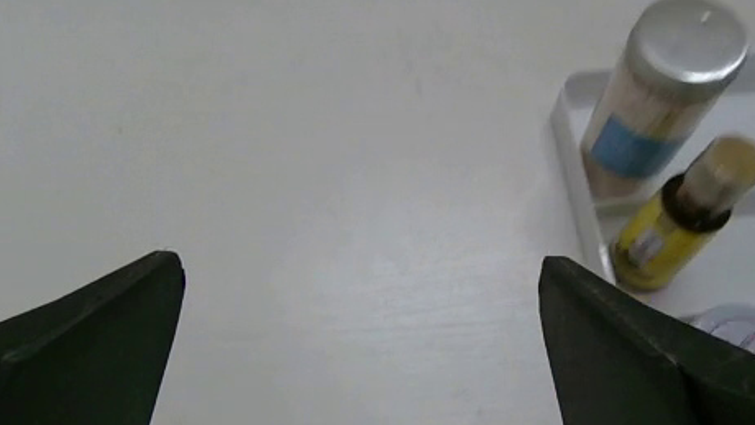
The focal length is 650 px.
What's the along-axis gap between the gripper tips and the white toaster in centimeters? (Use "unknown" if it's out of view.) unknown
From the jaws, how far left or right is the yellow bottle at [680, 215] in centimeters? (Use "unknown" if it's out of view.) right: 16.3
